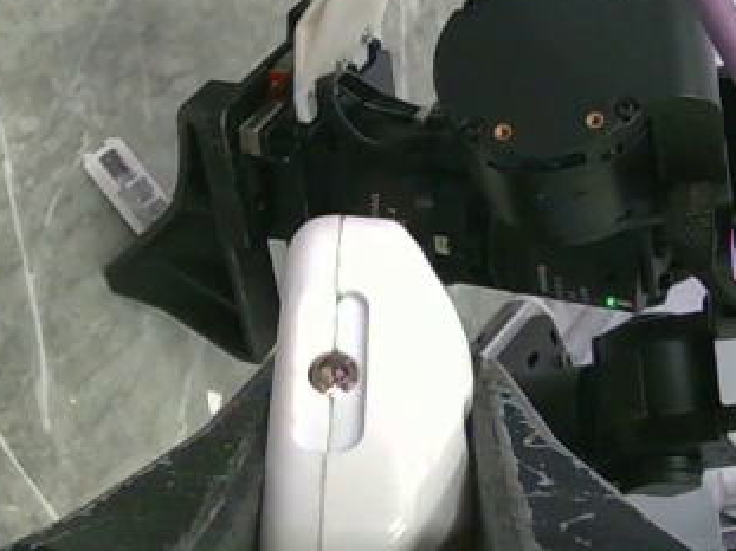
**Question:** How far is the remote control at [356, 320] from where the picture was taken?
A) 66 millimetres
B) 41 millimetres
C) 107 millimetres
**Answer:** C)

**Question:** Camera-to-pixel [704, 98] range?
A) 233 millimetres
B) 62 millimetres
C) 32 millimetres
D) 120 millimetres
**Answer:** A)

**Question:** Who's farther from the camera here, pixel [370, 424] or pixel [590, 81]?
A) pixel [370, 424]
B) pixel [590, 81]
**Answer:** B)

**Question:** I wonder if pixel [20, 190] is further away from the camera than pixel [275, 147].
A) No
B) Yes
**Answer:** B)

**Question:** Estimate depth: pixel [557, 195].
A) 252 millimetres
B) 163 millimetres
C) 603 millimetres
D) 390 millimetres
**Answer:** A)

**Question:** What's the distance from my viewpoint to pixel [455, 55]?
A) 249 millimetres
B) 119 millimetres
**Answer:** A)

